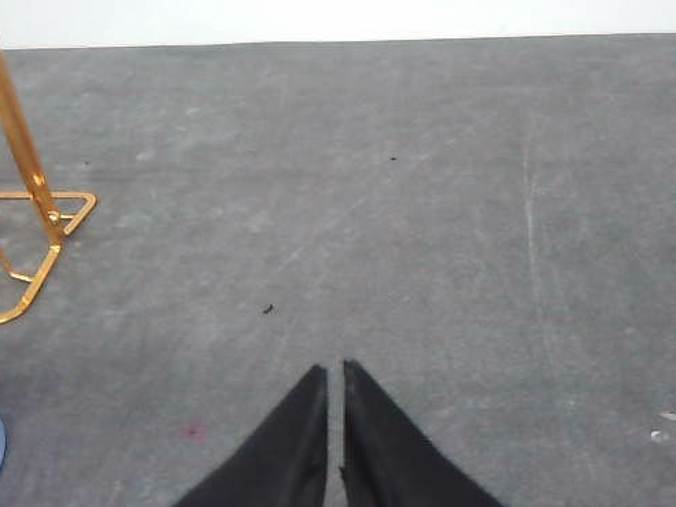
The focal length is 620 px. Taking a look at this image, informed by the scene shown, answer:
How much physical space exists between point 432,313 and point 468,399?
0.184 feet

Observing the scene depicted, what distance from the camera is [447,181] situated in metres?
0.418

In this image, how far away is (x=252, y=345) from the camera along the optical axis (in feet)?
0.965

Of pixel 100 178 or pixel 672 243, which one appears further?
pixel 100 178

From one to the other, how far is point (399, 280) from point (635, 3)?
1.627 ft

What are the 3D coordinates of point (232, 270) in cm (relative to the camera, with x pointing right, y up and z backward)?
(-5.8, -0.9, -34.3)

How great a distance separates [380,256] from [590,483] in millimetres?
160

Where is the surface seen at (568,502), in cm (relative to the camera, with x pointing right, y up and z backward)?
(8.2, -8.9, -22.6)

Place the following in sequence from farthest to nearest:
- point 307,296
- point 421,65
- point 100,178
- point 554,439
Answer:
point 421,65 → point 100,178 → point 307,296 → point 554,439

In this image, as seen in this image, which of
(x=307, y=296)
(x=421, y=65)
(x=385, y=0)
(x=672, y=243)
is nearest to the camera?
(x=307, y=296)

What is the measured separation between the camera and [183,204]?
1.322ft

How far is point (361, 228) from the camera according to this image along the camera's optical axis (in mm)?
375

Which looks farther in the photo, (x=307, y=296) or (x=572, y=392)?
(x=307, y=296)

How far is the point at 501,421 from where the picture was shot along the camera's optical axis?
256 mm

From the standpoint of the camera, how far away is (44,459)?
0.247 meters

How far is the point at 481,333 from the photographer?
11.72 inches

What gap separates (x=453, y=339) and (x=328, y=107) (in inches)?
11.56

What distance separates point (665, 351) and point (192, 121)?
388mm

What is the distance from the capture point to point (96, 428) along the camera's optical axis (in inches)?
10.16

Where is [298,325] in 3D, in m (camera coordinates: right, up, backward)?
(-0.020, -0.035, -0.305)

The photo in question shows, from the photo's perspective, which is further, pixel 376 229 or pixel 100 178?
pixel 100 178

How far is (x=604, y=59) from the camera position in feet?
1.981

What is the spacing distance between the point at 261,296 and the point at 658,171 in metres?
0.283
